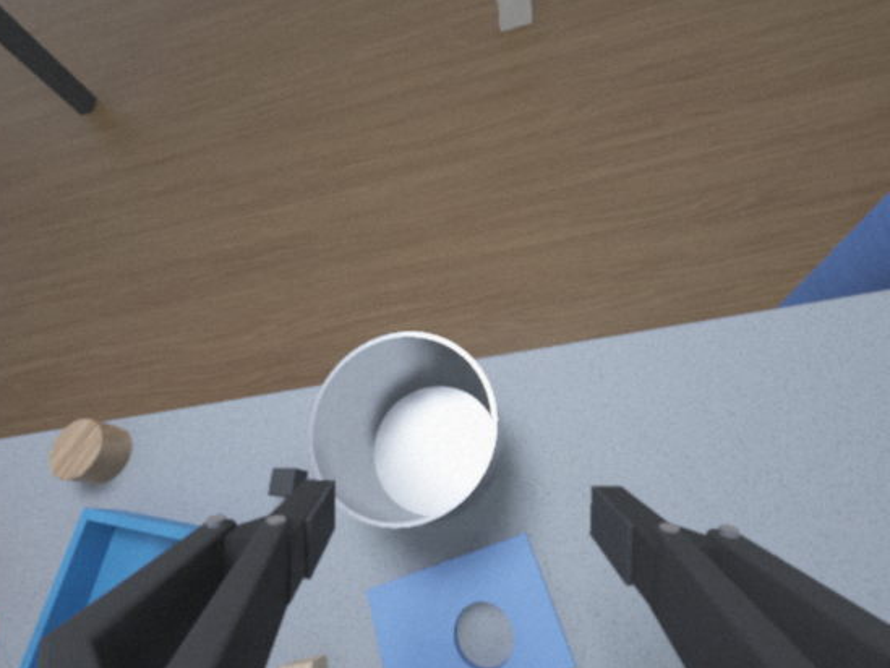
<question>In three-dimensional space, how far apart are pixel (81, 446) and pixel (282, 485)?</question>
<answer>Roughly 6.6 inches.</answer>
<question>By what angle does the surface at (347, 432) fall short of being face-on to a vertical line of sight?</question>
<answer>Roughly 86 deg.</answer>
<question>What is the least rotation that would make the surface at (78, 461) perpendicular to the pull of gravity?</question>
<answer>Roughly 1 deg.</answer>
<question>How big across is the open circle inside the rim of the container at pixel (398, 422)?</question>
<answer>Roughly 3.9 inches.</answer>
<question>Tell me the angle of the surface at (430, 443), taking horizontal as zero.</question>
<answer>Roughly 0 deg.</answer>
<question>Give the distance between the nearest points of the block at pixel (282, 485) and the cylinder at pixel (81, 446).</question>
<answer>Roughly 5.5 inches.</answer>
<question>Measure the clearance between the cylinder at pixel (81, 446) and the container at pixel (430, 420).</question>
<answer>Roughly 8.0 inches.</answer>
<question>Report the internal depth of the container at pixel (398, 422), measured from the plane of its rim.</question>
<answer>Roughly 3.2 inches.</answer>
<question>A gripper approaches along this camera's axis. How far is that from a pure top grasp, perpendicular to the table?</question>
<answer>Roughly 26 deg.</answer>
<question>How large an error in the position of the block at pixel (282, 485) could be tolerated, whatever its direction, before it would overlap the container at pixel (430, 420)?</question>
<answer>Roughly 1.9 inches.</answer>
